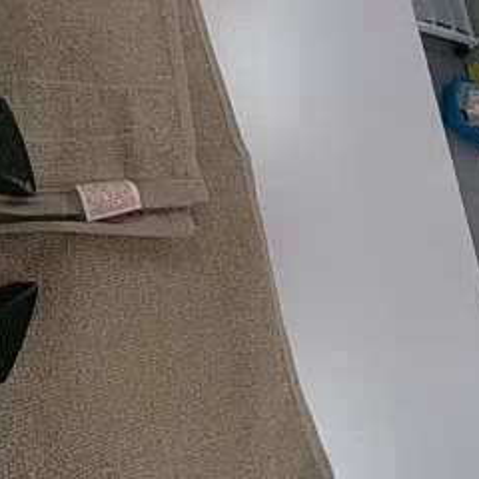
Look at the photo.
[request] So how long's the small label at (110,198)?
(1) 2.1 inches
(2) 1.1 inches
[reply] (2)
